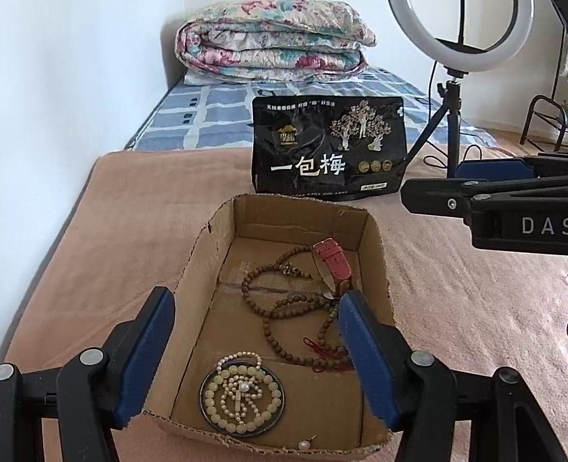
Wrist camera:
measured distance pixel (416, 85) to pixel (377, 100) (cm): 151
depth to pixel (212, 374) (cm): 25
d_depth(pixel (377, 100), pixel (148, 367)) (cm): 34
